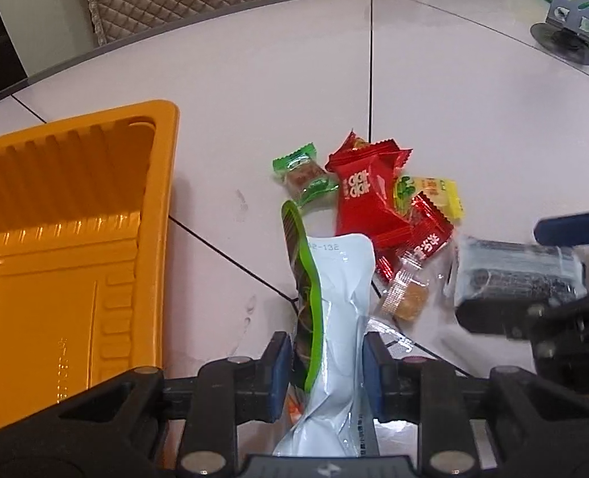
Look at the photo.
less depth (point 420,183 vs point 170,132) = Point 170,132.
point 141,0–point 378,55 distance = 761 mm.
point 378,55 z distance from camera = 358 mm.
